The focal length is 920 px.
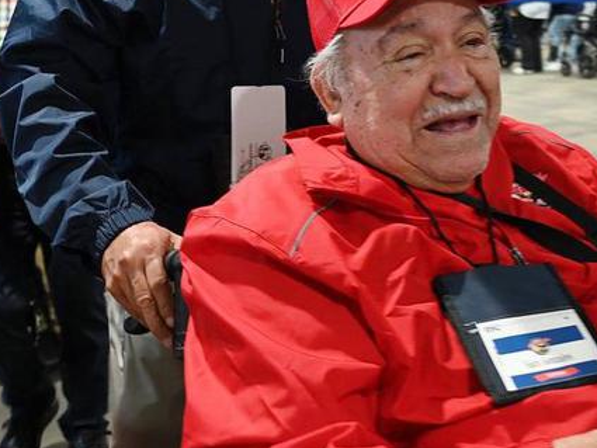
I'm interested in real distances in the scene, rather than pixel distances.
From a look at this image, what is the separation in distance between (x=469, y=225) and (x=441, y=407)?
0.92 feet

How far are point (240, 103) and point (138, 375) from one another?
493 mm

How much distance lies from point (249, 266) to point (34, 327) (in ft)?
6.41

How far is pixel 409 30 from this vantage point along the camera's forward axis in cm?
127

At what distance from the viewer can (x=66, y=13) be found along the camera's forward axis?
63.3 inches

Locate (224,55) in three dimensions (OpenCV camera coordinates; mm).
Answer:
(-136, -310, 1679)

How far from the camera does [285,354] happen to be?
1.11m

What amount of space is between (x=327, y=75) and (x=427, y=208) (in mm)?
255

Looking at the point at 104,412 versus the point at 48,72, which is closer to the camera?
the point at 48,72

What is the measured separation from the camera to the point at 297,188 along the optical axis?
1266 mm

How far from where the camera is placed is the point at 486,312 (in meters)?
1.20

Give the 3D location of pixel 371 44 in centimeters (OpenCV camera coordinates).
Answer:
(10, -25, 128)

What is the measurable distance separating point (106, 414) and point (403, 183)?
1.96m

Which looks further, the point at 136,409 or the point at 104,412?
the point at 104,412

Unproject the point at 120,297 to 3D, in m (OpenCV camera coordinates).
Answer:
(-0.27, 0.11, 1.45)

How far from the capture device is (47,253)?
9.77 ft

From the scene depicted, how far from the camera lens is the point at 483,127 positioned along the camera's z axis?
132 cm

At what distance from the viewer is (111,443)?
1577mm

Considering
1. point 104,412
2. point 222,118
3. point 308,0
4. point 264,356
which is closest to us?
point 264,356

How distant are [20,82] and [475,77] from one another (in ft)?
2.69

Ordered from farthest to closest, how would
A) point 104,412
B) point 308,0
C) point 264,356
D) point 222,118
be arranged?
point 104,412 > point 222,118 > point 308,0 > point 264,356

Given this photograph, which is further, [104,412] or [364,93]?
[104,412]

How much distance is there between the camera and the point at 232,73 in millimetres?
1692
